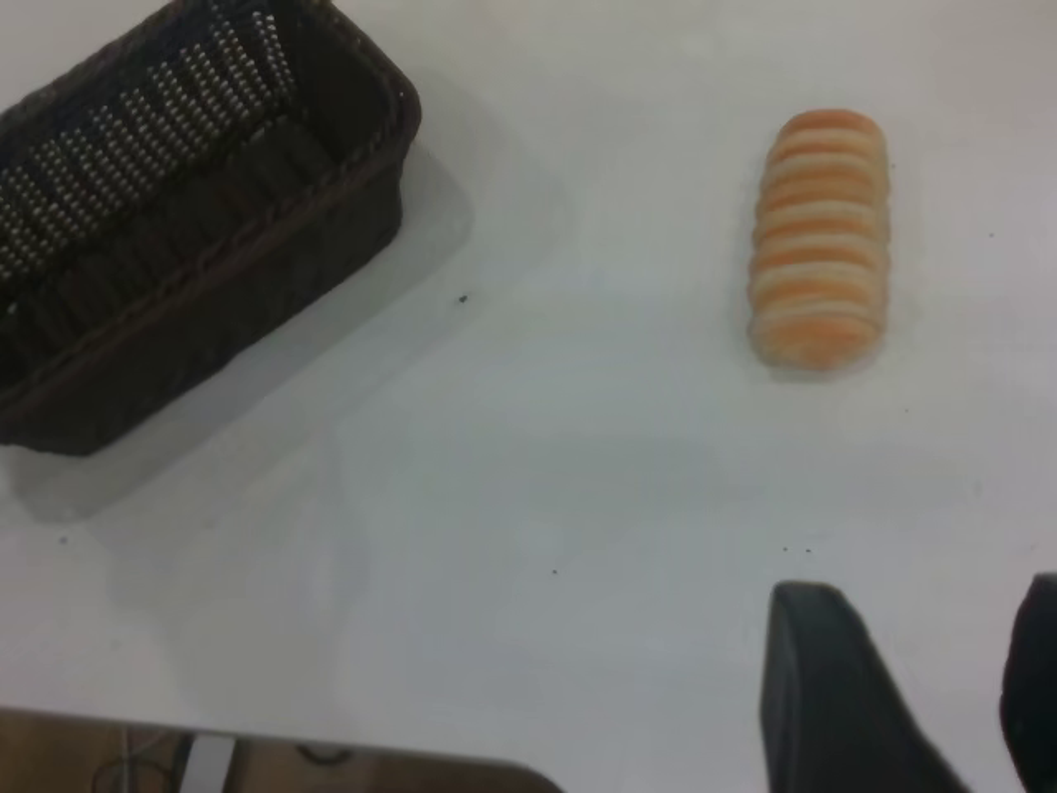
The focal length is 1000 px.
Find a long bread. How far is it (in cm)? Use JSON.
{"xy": [821, 235], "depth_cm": 47.7}
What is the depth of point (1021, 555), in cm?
42.2
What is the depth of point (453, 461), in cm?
50.7
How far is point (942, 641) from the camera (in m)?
0.413
